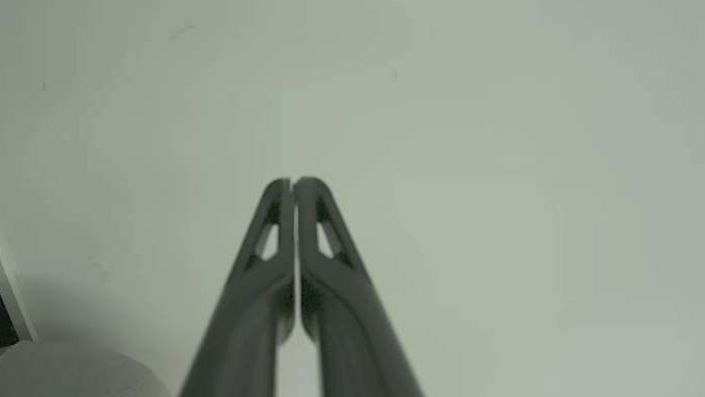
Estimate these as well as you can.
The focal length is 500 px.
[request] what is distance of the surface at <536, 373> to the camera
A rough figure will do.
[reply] 0.92 m
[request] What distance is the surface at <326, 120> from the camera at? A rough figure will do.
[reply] 0.60 m
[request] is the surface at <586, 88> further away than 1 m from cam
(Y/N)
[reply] N
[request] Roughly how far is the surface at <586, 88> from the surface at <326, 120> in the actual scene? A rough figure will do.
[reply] 0.30 m
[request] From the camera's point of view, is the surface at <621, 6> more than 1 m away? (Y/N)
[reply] N
